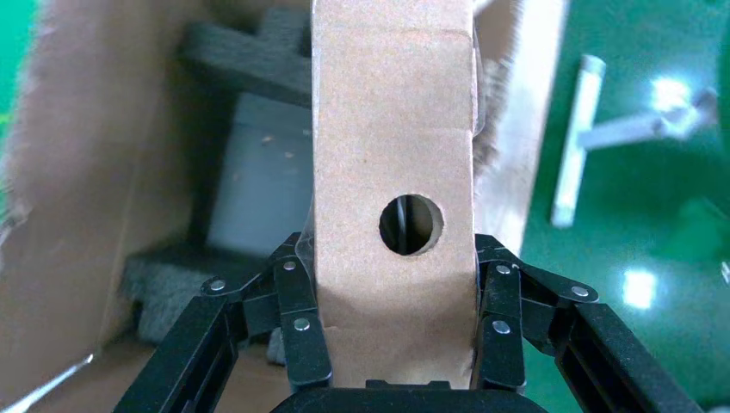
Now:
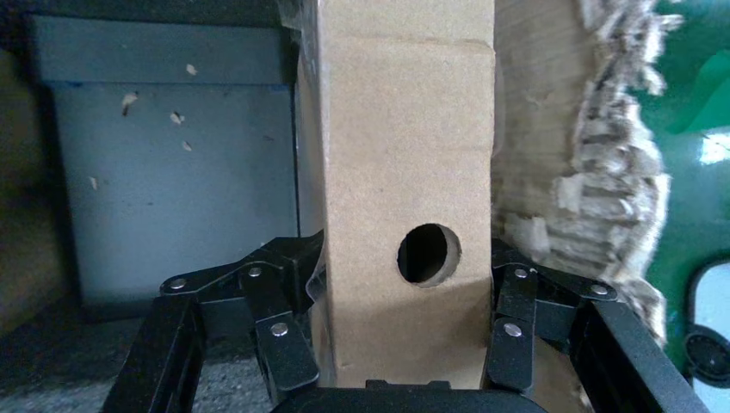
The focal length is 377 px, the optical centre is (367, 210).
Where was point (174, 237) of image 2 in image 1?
[264, 220]
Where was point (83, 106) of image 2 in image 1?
[243, 136]
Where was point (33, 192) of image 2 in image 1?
[204, 174]
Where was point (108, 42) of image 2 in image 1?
[269, 109]
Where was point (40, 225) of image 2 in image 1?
[199, 193]
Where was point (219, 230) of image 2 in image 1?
[290, 223]
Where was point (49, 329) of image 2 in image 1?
[185, 251]
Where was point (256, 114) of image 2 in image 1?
hidden
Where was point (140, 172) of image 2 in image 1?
[259, 178]
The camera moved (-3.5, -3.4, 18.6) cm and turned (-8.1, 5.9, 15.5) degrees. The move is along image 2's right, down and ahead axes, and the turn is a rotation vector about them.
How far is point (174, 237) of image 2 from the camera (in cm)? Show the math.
Same point in image 1: (264, 220)
Lens distortion: small
Without the rotation = (264, 220) rotated by (8.1, -5.9, -15.5) degrees = (221, 200)
Shift in x = 221 - 174 = 47 px
Pixels from centre = 221 - 367 = -146 px
Depth = (focal length * move right - pixels from centre * move ahead) / shift = (377 * (-3.5) - (-146) * 18.6) / 47 = (-1319.5 - (-2715.6)) / 47 = 1396.1 / 47 = 29.7 cm
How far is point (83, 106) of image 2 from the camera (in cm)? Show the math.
Same point in image 1: (243, 136)
Lens distortion: small
Without the rotation = (243, 136) rotated by (8.1, -5.9, -15.5) degrees = (169, 120)
Shift in x = 169 - 83 = 86 px
Pixels from centre = 169 - 367 = -198 px
Depth = (focal length * move right - pixels from centre * move ahead) / shift = (377 * (-3.5) - (-198) * 18.6) / 86 = (-1319.5 - (-3682.8)) / 86 = 2363.3 / 86 = 27.5 cm
